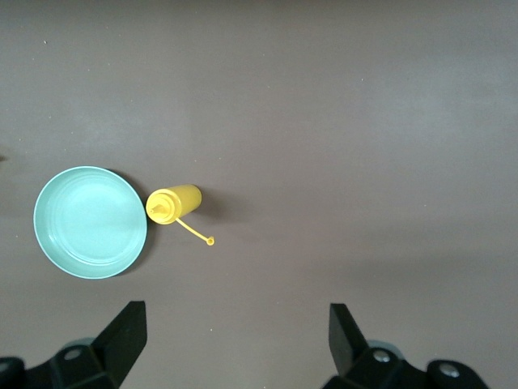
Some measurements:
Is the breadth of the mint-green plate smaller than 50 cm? Yes
